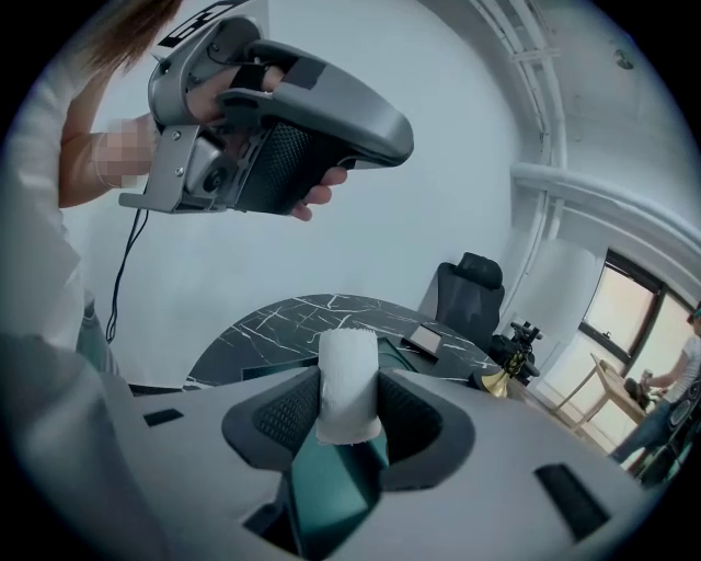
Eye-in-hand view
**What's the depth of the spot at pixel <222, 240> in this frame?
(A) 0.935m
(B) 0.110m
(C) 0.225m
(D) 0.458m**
D

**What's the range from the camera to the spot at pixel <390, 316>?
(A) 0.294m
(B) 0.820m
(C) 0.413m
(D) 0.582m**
D

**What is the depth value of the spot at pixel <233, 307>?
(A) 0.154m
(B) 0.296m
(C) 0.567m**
C

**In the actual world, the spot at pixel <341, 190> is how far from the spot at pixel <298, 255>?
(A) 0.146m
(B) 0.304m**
B

